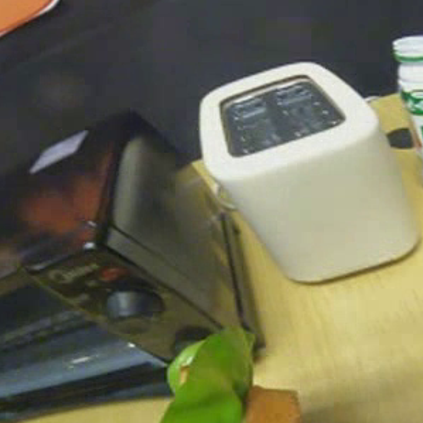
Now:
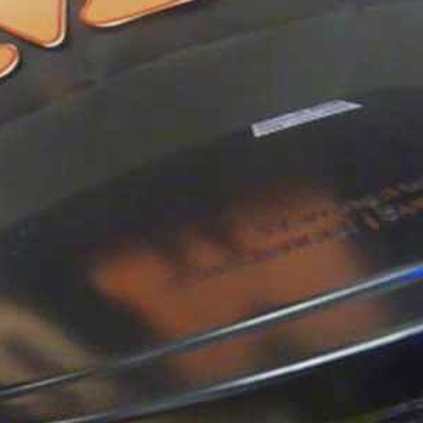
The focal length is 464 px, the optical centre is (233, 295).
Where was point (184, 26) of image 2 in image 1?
[48, 28]
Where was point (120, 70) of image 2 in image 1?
[8, 68]
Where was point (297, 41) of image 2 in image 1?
[131, 29]
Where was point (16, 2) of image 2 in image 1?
out of view
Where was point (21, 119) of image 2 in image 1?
out of view
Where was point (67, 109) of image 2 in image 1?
out of view
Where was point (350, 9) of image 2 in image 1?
out of view
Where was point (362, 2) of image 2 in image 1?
out of view
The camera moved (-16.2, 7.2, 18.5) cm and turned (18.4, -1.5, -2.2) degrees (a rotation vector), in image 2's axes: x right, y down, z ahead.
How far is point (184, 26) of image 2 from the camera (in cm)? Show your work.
In image 1: (48, 28)
Lens distortion: too large to triangulate
Depth by eye ≈ 36.7 cm
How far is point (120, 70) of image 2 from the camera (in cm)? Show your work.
In image 1: (8, 68)
Lens distortion: too large to triangulate
Depth by eye ≈ 39.2 cm
